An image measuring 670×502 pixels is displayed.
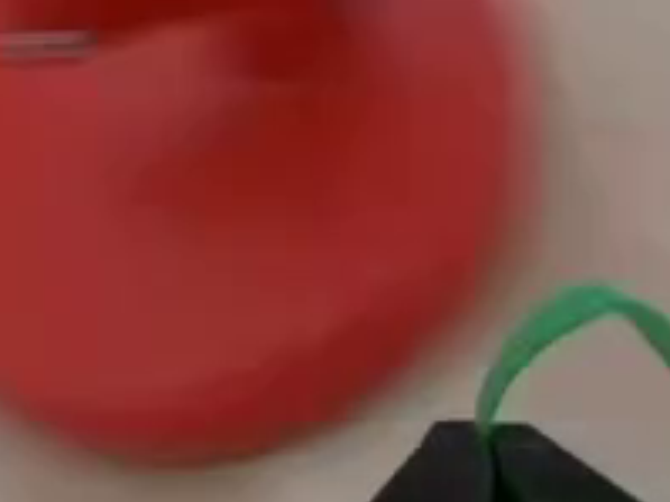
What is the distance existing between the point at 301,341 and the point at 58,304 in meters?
0.049

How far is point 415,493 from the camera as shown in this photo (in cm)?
8.7

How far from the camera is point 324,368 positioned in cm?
19.5

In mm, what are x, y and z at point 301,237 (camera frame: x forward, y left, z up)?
(202, 6, 2)

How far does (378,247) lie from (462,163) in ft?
0.073

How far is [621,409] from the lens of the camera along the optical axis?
7.96 inches

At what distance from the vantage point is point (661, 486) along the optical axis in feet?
0.639

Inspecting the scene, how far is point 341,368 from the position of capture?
19.6 cm

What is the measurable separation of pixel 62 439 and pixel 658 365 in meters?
0.121

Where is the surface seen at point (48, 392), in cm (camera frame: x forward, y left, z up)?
(20.2, 5.2, -2.6)

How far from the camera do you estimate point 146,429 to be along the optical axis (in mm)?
198

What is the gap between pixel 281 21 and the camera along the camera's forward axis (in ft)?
0.665

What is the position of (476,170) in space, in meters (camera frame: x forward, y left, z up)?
(0.202, -0.026, 0.015)

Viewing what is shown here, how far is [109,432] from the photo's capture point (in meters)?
0.201

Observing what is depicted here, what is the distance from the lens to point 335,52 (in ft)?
0.709

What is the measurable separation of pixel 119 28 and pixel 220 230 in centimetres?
4.1

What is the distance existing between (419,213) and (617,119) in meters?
0.055
